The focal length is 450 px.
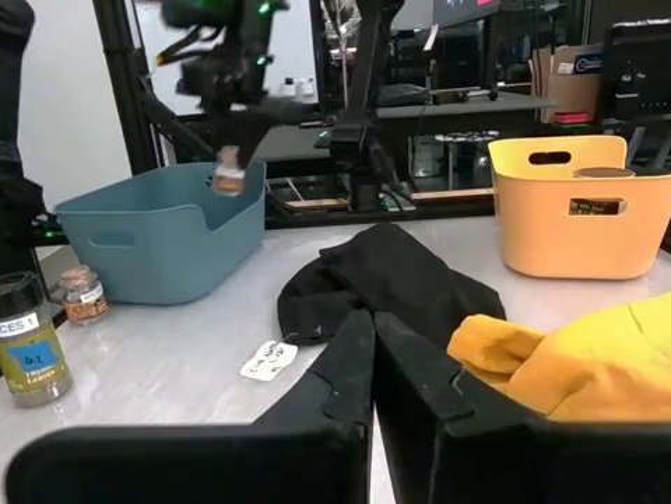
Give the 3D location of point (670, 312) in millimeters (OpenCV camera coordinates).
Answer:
(259, 47, 353)

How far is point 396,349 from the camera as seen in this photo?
0.08 metres

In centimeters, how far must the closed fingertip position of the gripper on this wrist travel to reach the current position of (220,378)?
31.3

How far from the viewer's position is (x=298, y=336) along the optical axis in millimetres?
424

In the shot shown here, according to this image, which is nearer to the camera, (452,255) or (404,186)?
(452,255)

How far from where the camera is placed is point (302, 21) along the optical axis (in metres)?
2.98

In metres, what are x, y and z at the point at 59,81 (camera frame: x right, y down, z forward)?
(-1.734, -1.065, 2.819)

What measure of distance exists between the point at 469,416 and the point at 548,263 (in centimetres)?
49.6

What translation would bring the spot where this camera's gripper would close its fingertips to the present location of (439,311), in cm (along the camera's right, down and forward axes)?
(8.7, 3.6, 31.3)

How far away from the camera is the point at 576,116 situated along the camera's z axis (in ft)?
7.88

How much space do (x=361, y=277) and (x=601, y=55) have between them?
2450mm

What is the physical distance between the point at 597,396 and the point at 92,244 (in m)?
0.49

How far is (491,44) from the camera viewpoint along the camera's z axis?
143.5 cm

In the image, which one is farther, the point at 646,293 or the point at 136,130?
the point at 136,130

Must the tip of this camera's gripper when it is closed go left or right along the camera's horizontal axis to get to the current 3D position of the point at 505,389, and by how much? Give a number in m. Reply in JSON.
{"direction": "right", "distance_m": 0.112}

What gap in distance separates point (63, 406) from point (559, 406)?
1.234 ft

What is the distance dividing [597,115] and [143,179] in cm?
237.0

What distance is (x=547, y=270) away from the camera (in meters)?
0.51

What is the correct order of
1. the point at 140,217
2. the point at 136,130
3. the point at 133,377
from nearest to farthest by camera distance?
the point at 133,377, the point at 140,217, the point at 136,130

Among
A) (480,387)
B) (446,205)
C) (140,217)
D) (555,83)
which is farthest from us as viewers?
(555,83)

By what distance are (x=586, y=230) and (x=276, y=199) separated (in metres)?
0.51

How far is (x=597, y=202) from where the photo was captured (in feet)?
1.51

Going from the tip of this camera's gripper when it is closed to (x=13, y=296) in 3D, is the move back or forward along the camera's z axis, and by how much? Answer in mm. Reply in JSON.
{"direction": "forward", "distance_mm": 231}

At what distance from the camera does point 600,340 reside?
31.0cm

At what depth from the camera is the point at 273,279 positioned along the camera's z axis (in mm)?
577

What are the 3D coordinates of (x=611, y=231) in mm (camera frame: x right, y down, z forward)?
(285, -21, 472)
